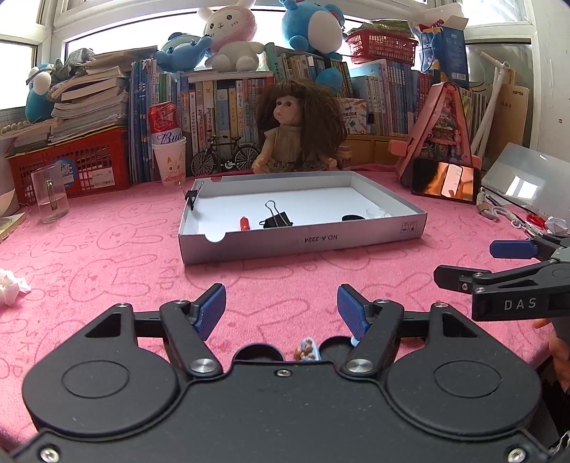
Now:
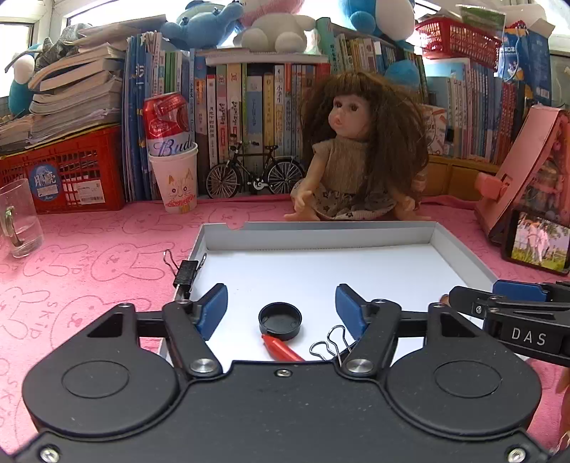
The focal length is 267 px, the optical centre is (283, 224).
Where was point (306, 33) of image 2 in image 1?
[258, 55]
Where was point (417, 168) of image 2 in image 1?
[337, 140]
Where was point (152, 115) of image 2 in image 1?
[156, 116]
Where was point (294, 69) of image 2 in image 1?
[249, 83]
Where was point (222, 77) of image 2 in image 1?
[200, 90]
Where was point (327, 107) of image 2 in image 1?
[272, 106]
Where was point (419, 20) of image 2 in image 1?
[348, 33]
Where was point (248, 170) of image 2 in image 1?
[220, 156]
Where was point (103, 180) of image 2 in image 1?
[114, 168]
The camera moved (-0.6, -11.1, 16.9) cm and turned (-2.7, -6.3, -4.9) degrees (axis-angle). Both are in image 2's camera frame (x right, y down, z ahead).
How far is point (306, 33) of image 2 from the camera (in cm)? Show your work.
Same point in image 1: (258, 55)
Lens distortion: too large to triangulate
Depth ≈ 41.9 cm
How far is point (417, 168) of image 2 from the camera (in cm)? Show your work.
Same point in image 1: (337, 140)
Lens distortion: too large to triangulate
Depth ≈ 34.8 cm
